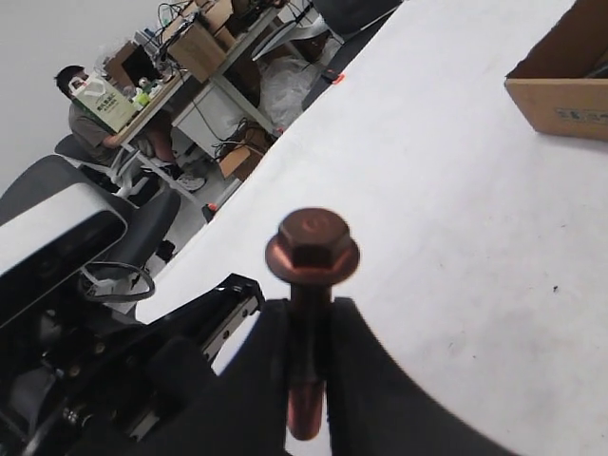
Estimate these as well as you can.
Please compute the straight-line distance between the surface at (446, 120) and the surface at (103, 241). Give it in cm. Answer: roughly 34.7 centimeters
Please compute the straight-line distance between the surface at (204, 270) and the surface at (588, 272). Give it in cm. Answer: roughly 44.7 centimeters
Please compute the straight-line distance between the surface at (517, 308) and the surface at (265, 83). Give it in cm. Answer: roughly 252.8 centimeters
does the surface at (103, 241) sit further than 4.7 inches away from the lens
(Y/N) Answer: Y
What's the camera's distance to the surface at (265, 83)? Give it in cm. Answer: roughly 264.6 centimeters
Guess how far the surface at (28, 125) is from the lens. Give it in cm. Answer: roughly 327.0 centimeters
